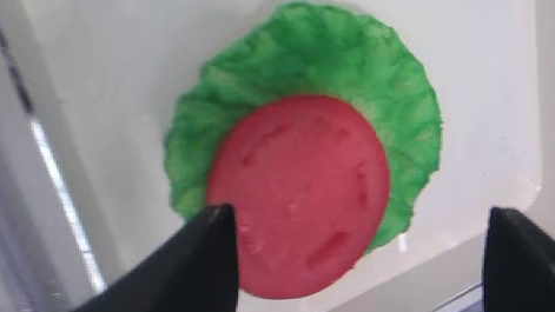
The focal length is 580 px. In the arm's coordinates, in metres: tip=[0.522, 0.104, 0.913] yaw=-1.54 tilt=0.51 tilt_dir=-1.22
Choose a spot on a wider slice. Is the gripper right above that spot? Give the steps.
Wider slice: pixel (301, 168)
Going straight down, the gripper lands at: (220, 117)
Error right in the picture: about 0.027 m
Error up in the picture: about -0.022 m
Picture right, in the arm's axes = (cos(yaw), sin(yaw)) = (cos(-1.54), sin(-1.54)) = (0.031, -1.000)
Picture up, in the arm's axes = (-sin(yaw), cos(yaw)) = (1.000, 0.031)
Move = error right * picture right + error up * picture up = 0.027 * (0.031, -1.000) + (-0.022) * (1.000, 0.031) = (-0.021, -0.028) m
New position = tip + move = (0.522, 0.104) + (-0.021, -0.028) = (0.501, 0.076) m
Distance to move = sqrt((-0.021)^2 + (-0.028)^2) = 0.035 m
Lined up (within 0.02 m)? 0.035 >= 0.02, so no
